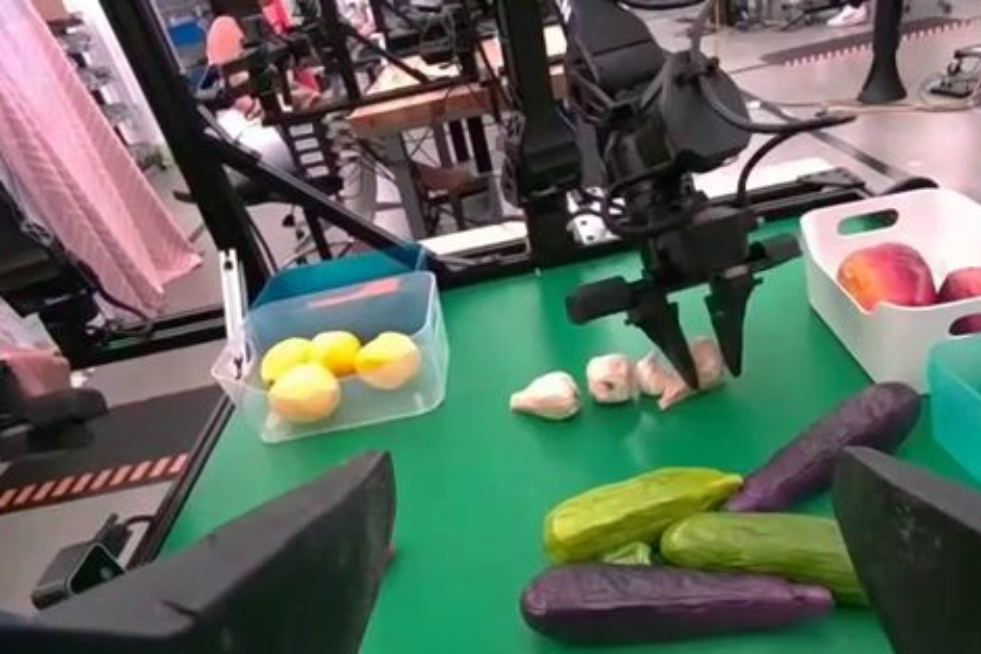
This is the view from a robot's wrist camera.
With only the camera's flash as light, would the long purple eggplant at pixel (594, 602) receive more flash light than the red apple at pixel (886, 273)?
yes

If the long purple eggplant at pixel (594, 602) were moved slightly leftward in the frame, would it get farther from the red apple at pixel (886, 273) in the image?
yes

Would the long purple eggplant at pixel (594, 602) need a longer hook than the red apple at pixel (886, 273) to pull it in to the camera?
no

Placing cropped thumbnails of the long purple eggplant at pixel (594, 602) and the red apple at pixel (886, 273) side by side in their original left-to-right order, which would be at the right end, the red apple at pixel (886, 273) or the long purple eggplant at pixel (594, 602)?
the red apple

